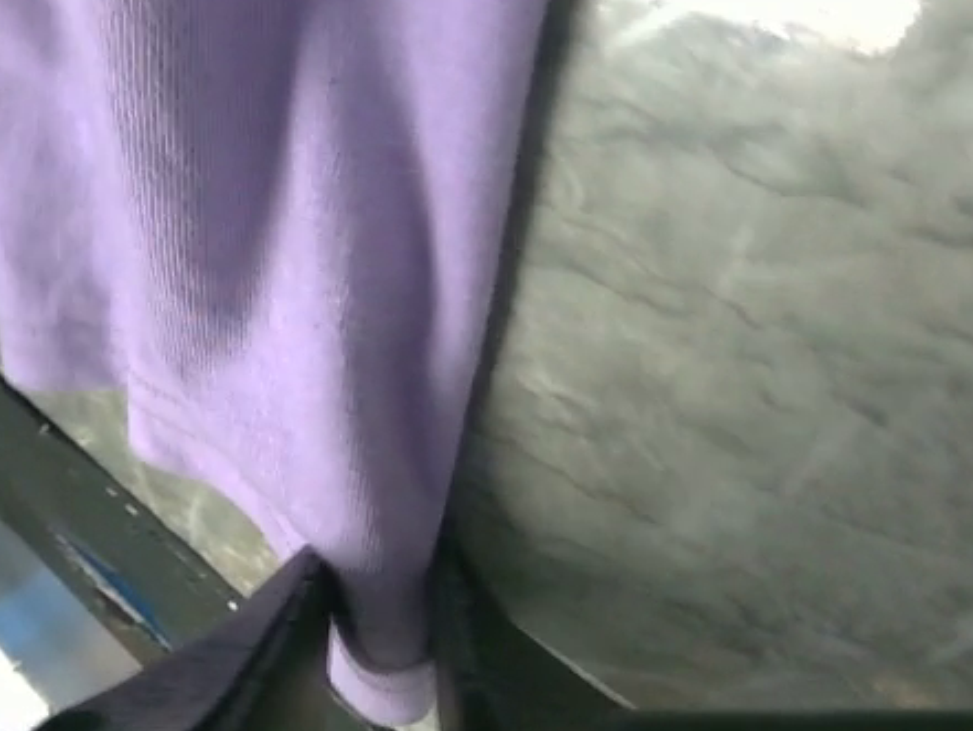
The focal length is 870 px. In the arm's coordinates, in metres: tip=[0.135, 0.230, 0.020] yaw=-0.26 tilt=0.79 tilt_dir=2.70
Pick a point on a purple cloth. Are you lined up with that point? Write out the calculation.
Purple cloth: pixel (219, 153)
Spot straight below the gripper: (379, 565)
Gap right in the picture ≈ -0.020 m
Gap up in the picture ≈ 0.069 m
Picture right, in the arm's axes = (cos(yaw), sin(yaw)) = (cos(-0.26), sin(-0.26)) = (0.966, -0.257)
Picture up, in the arm's axes = (-sin(yaw), cos(yaw)) = (0.257, 0.966)
Move = gap right × picture right + gap up × picture up = -0.020 × (0.966, -0.257) + 0.069 × (0.257, 0.966) = (-0.002, 0.072) m
Goal = tip + move = (0.135, 0.230) + (-0.002, 0.072) = (0.133, 0.302) m
Length of the move = √((-0.002)² + 0.072²) = 0.072 m
Lined up (within 0.02 m)? 0.072 ≥ 0.02, so no
